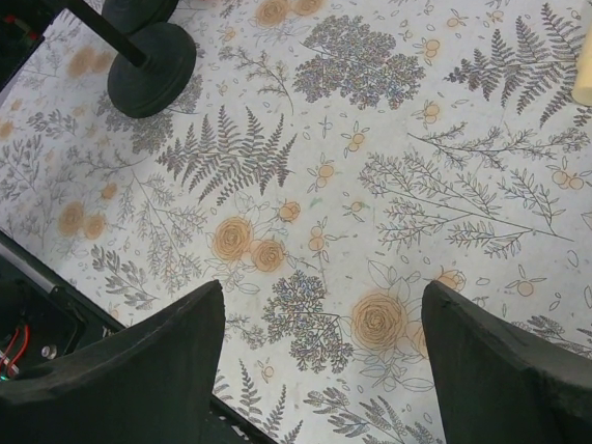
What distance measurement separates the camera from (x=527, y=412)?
68 mm

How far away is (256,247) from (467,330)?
0.927 ft

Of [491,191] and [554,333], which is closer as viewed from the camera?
[554,333]

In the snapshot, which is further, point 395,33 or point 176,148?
point 176,148

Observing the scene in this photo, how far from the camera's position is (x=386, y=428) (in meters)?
0.280

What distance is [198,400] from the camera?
0.119 m

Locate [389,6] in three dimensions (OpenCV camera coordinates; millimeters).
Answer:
(82, -187, 390)

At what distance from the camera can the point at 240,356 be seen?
0.346 metres

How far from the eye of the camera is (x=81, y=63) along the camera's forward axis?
583 millimetres

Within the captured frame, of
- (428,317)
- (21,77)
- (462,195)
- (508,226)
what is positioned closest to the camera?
(428,317)

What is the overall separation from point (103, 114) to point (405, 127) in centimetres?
35.8

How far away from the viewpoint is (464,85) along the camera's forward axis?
0.333 meters

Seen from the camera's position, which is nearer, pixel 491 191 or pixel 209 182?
pixel 491 191

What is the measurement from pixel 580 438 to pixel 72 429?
0.068 metres

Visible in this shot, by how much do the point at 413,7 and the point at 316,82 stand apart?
0.102 metres

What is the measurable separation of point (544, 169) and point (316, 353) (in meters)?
0.200

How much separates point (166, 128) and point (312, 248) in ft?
0.732

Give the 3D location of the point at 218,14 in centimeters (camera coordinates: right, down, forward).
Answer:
(-8.2, -22.3, 49.3)

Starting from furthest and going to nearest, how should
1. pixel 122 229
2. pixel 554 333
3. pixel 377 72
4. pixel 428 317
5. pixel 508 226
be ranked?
pixel 122 229
pixel 377 72
pixel 508 226
pixel 554 333
pixel 428 317

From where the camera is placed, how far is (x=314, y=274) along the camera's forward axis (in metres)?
0.340

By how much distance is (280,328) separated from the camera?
0.338 meters

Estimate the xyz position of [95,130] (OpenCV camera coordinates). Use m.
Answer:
(-0.225, -0.103, 0.523)

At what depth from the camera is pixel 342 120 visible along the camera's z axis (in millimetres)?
373
